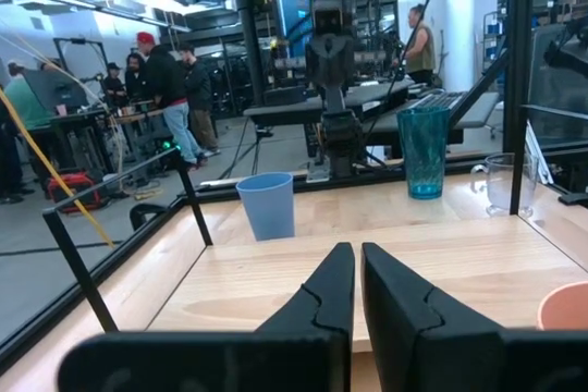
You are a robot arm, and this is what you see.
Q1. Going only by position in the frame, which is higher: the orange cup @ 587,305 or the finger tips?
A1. The finger tips.

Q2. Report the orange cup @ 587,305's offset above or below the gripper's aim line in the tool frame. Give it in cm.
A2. Down 5.6 cm.

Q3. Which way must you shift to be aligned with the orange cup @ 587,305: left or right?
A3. Right.

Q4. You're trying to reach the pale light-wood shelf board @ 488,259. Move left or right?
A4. Right.

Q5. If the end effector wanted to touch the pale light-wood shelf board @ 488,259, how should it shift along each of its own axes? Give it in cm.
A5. Right 15.4 cm, down 12.2 cm and forward 21.7 cm.

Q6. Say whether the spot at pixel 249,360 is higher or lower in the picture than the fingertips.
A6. Lower.

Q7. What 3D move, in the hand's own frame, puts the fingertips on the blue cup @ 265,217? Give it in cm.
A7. Left 9.5 cm, down 13.5 cm and forward 35.7 cm.

